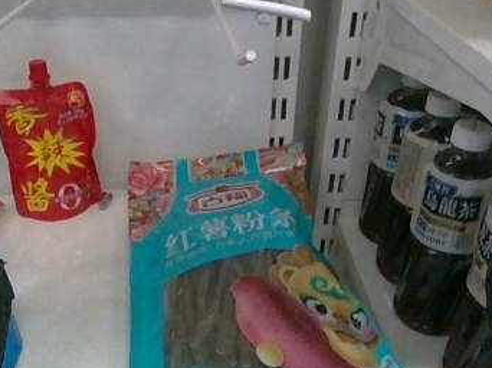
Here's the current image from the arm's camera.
If the camera pans steadily, which direction, left or right, makes the red pouch drop out of view soonest?
Answer:
right
In a 1x2 grid whose cells are indexed by decreasing x, which cell contains the red pouch, column 0 or column 1?
Answer:
column 1
